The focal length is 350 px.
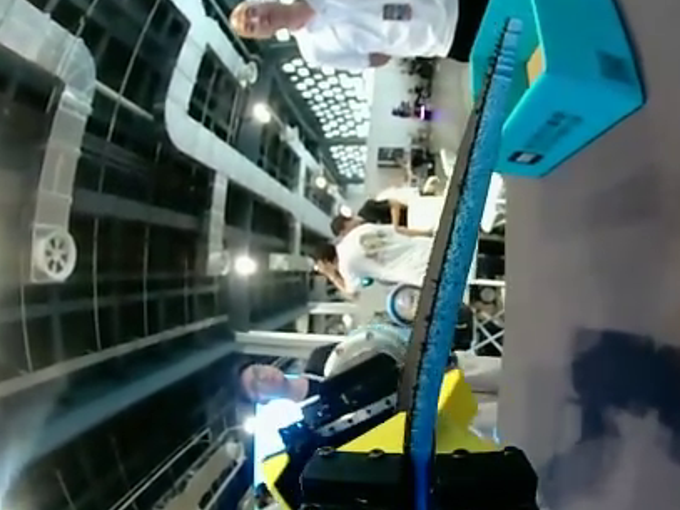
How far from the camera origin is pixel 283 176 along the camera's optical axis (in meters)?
8.392

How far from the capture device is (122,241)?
4439 millimetres

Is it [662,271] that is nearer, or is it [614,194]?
[662,271]

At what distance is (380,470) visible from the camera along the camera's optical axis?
75mm

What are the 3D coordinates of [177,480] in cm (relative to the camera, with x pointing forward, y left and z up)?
(475.7, 309.5, -370.8)

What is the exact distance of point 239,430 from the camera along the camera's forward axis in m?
6.397

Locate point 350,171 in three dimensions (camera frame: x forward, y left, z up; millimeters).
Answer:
(8417, -194, 2027)

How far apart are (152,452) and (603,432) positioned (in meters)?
6.027

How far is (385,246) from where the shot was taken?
99.91 inches

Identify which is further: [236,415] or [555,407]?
[236,415]

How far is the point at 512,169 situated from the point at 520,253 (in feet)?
0.743

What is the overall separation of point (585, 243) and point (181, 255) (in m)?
6.133

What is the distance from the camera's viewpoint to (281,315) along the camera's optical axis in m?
7.810

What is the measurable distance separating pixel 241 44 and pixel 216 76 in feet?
3.375

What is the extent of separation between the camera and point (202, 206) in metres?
6.131

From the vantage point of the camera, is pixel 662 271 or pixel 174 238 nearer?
pixel 662 271

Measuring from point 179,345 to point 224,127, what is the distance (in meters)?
4.008

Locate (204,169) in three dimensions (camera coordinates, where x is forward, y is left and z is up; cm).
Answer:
(607.0, 255.6, 157.4)

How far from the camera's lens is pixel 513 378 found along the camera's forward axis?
71.4 centimetres

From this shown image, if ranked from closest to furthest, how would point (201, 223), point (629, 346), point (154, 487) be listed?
1. point (629, 346)
2. point (154, 487)
3. point (201, 223)

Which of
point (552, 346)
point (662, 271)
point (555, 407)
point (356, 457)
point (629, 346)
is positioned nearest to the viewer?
point (356, 457)

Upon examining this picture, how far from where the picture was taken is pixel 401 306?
316.9 cm

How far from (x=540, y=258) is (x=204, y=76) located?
6544 millimetres
